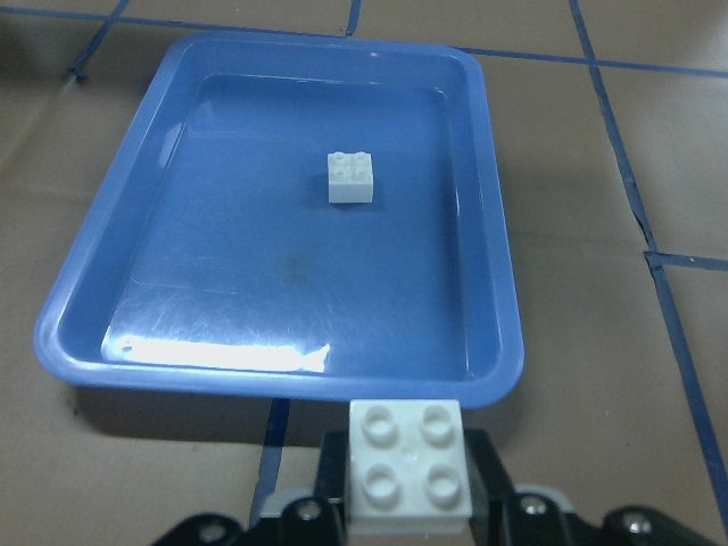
* **depth order the point at <443, 183> vs the point at <568, 320> - farther:** point at <443, 183>
* **camera-to-point at <162, 286> distance (millimeters):** 330
* **Euclidean the point at <443, 183>–the point at <575, 151> (millimeters):** 123
* **the point at <306, 371> depth from viewpoint (millimeters):** 302
